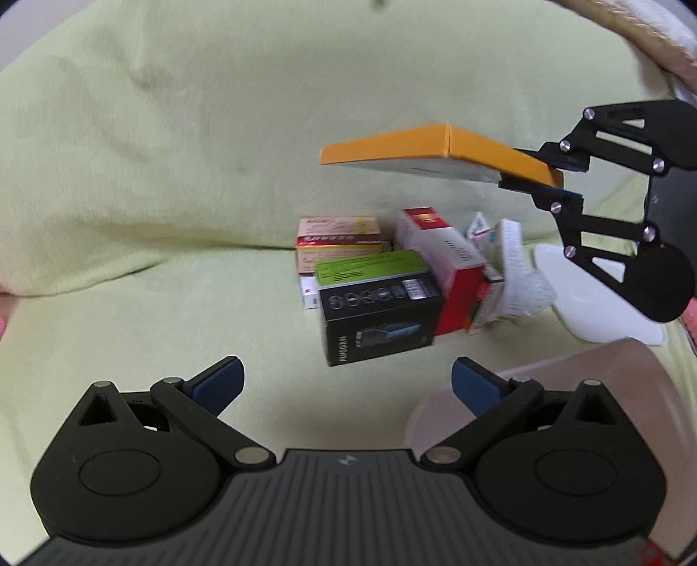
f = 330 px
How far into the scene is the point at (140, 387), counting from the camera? 32.4 cm.
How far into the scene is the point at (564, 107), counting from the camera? 34.1 cm.
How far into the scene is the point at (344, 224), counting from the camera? 41.9 cm.
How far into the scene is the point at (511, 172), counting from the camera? 15.0 cm.
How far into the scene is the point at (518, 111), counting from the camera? 34.9 cm.
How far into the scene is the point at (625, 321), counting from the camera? 39.5 cm.
